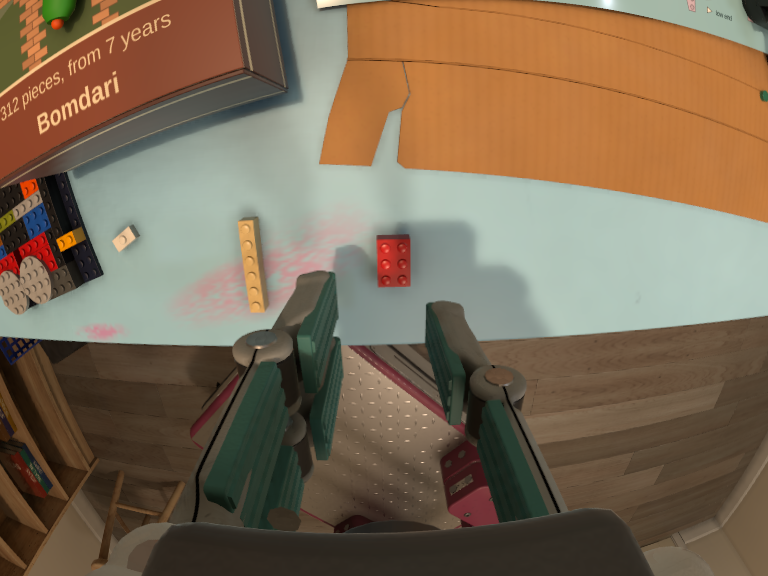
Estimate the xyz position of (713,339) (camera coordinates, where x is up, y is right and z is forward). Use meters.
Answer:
(-0.188, 1.201, 1.094)

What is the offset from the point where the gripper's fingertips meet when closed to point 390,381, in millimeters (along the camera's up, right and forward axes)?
(-176, 14, 689)

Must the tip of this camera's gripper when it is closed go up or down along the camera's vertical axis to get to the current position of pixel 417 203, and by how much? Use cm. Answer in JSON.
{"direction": "up", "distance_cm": 6.1}

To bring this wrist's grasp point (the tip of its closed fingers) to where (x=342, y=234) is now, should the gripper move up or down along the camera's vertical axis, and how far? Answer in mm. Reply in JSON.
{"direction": "up", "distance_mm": 47}

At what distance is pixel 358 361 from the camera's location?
801 millimetres

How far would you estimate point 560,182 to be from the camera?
0.182m

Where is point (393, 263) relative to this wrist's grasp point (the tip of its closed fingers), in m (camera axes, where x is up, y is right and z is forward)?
(0.032, 0.005, 0.057)

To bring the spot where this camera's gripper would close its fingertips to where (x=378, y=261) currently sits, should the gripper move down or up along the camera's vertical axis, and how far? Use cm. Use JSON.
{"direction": "up", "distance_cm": 3.3}

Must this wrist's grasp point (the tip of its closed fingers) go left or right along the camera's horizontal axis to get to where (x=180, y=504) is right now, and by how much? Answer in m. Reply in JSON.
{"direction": "left", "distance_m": 0.032}

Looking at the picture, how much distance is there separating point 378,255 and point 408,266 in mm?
15

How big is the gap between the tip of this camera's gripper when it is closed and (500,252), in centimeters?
9.7

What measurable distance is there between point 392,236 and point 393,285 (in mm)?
24

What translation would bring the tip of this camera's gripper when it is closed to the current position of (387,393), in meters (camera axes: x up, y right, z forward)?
(-0.205, 0.008, 0.701)

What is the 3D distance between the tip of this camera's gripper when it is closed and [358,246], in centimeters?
7.6

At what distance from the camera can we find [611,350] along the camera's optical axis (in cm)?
108.8

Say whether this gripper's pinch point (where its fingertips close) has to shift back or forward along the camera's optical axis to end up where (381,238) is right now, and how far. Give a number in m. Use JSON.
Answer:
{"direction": "forward", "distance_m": 0.055}

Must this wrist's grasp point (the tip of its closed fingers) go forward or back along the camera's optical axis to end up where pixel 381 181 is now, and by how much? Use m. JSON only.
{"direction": "forward", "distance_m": 0.052}

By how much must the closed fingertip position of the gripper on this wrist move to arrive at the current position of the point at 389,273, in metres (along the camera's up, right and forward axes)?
(0.028, 0.003, 0.059)

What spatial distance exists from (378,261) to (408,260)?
14mm

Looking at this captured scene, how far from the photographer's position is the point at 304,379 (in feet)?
0.329
